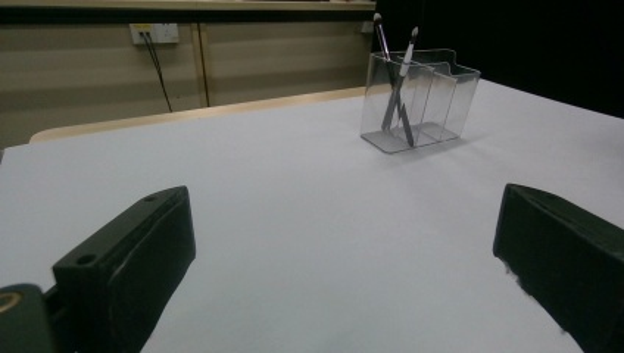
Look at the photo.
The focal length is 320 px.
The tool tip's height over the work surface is 0.101 m.
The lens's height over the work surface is 0.166 m.
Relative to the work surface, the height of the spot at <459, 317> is 0.000 m.
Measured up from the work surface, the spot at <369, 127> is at 0.020 m.
